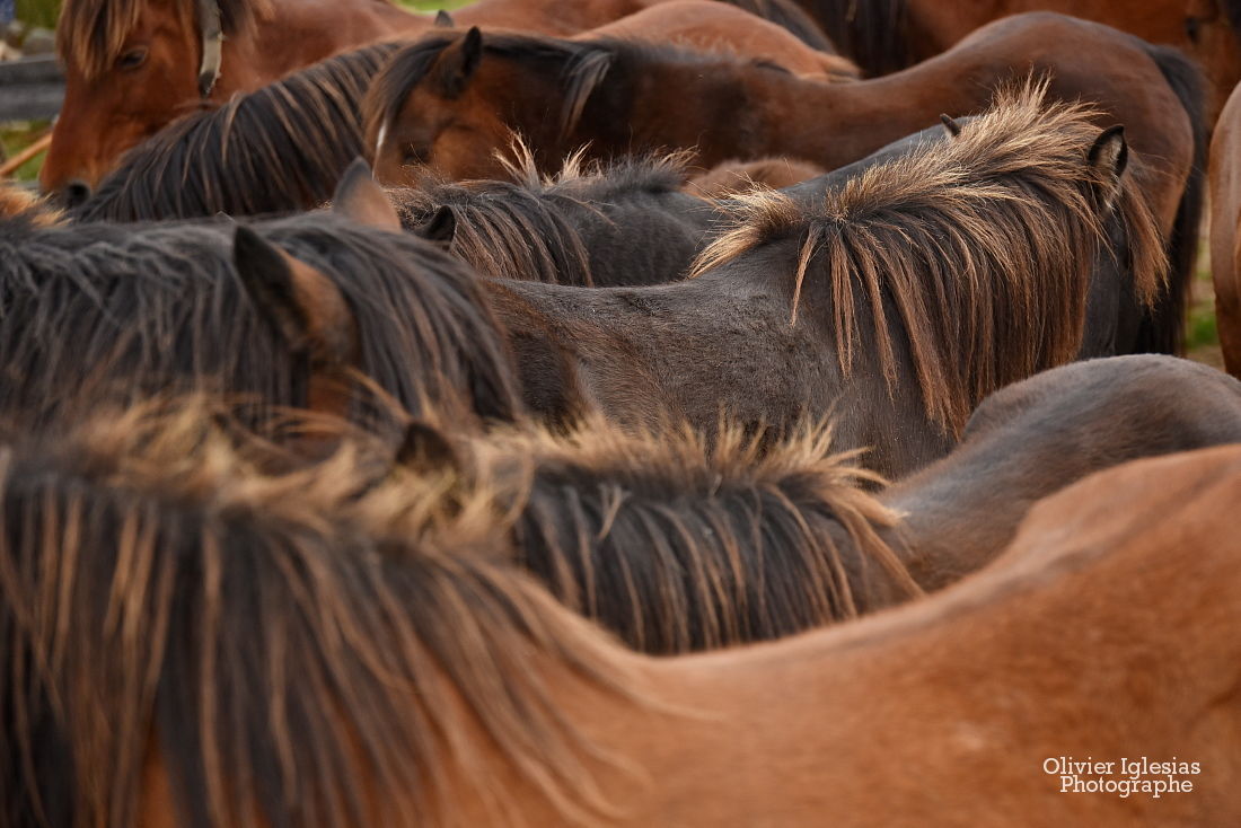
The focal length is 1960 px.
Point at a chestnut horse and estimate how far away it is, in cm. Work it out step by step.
Position in the image: (780, 107)
Opposite edges: (370, 95), (1202, 125)
Apparent size = sqrt((1202 - 370)^2 + (125 - 95)^2) = 833 px
True size ≈ 165.0 cm
Depth = focal length * true size / apparent size = 1960 * 165.0 / 833 = 388.2 cm
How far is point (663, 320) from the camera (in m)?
2.359
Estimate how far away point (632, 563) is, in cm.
171.9
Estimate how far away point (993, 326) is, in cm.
257.3
